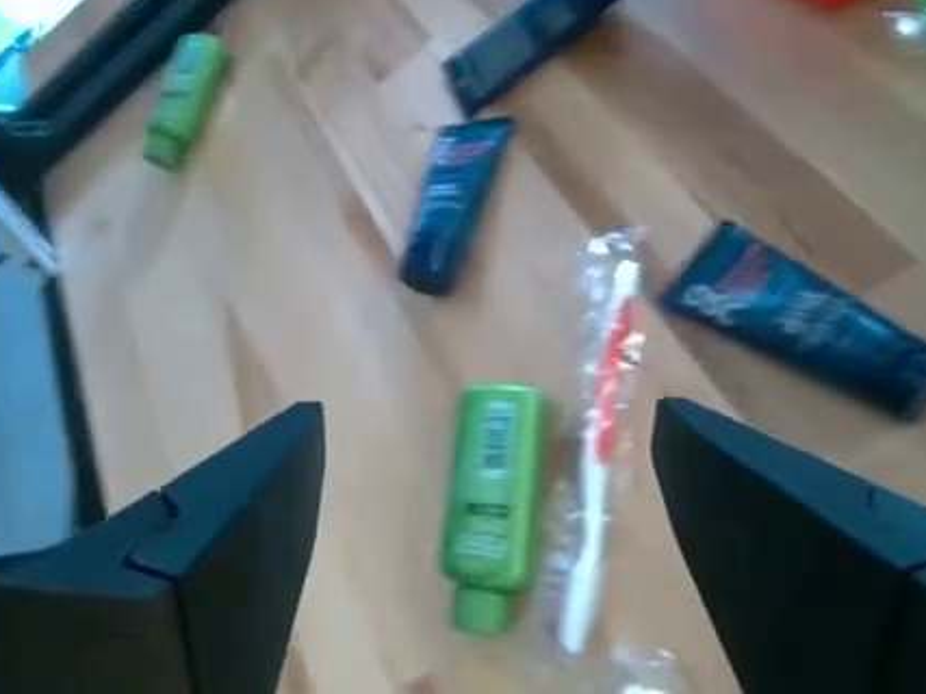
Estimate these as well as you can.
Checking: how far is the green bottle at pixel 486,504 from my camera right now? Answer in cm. Roughly 28.0 cm from the viewpoint.
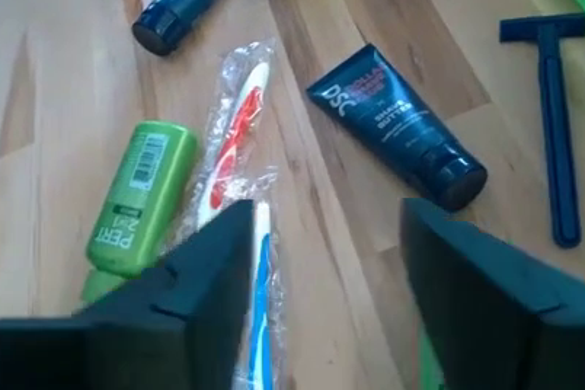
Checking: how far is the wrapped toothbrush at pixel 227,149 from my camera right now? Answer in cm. Roughly 25.0 cm from the viewpoint.
